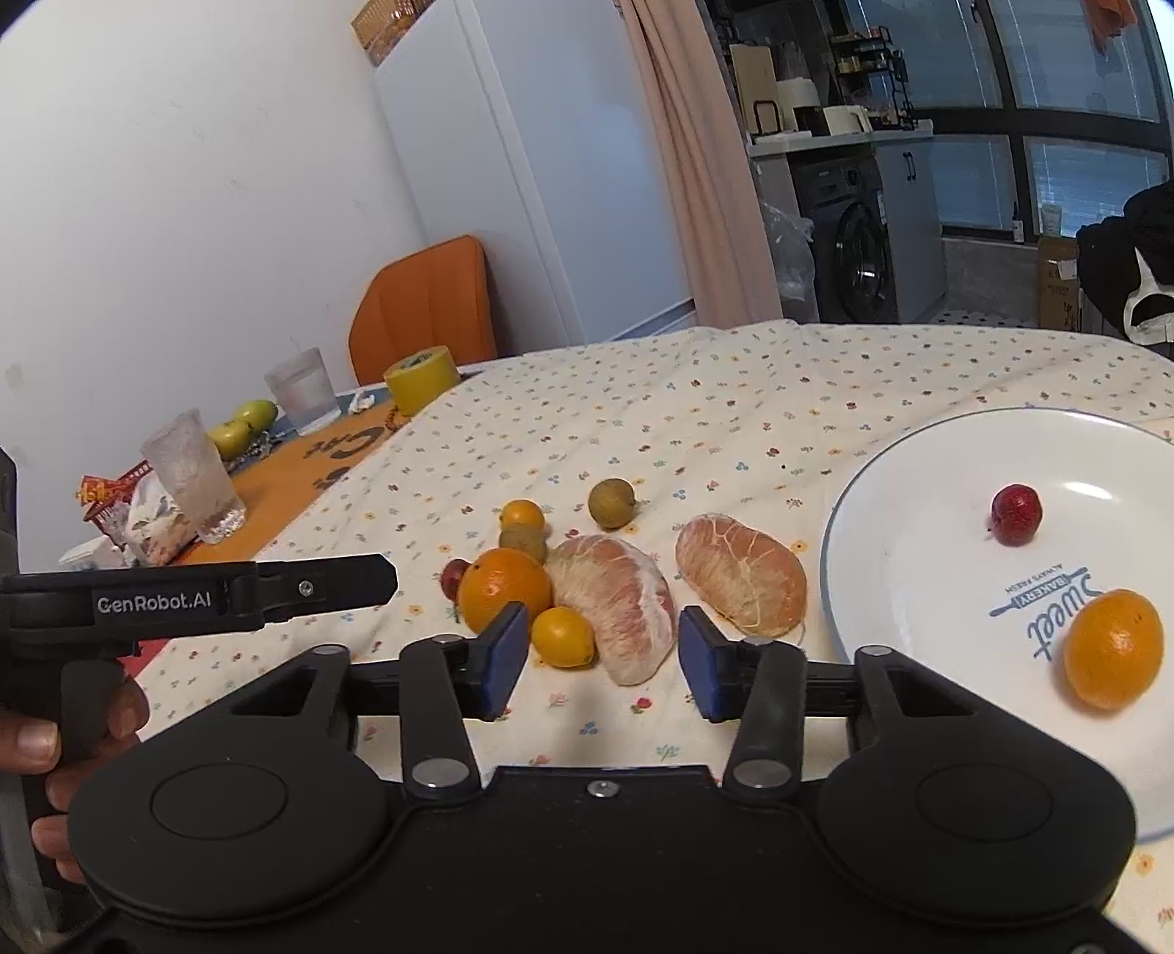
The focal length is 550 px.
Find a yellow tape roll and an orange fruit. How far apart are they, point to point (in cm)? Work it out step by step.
Yellow tape roll: pixel (417, 379), depth ≈ 55.7 cm
Orange fruit: pixel (499, 577), depth ≈ 23.3 cm
Gap in the image plane ≈ 21.9 cm
Depth gap = 55.7 - 23.3 = 32.4 cm
Straight-line distance = sqrt(gap in the image plane^2 + depth gap^2) = sqrt(21.9^2 + 32.4^2) = 39.1 cm
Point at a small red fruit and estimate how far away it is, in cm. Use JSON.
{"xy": [1017, 511], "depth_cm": 17.8}
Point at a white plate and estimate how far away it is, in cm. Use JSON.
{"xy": [915, 574], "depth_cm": 19.1}
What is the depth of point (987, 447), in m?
0.209
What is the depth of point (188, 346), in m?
0.993
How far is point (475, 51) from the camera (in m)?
0.771
